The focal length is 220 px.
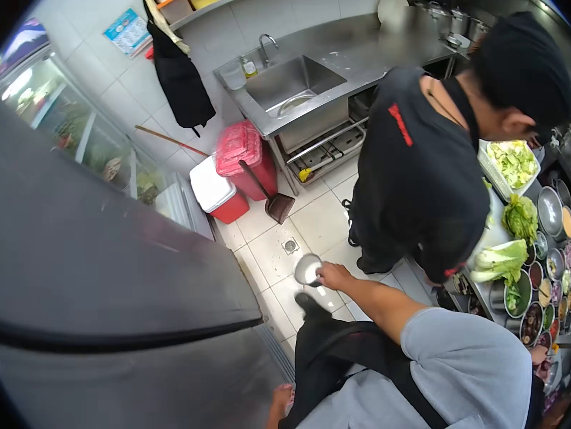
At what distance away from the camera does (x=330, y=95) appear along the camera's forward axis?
1033 millimetres

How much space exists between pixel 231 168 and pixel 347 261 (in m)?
0.99

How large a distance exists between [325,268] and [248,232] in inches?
43.69

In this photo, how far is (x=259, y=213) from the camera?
1759mm

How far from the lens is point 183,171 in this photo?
157.0 cm

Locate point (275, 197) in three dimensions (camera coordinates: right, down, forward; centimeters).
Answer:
(-7.8, -13.3, 176.0)

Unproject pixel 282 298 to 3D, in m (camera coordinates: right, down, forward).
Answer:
(-0.028, 0.577, 1.450)

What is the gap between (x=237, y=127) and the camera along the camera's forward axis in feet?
4.50

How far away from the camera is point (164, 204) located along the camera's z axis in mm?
1235

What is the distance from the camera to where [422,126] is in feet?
0.88

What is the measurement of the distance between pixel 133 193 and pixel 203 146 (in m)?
0.70

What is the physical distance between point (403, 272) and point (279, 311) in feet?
2.92

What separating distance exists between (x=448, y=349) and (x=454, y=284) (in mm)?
819

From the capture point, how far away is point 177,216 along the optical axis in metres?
1.28

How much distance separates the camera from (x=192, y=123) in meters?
1.22

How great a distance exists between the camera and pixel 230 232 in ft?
5.78

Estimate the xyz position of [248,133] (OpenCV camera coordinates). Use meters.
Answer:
(-0.238, -0.517, 1.330)

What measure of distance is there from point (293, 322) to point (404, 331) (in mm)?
1207
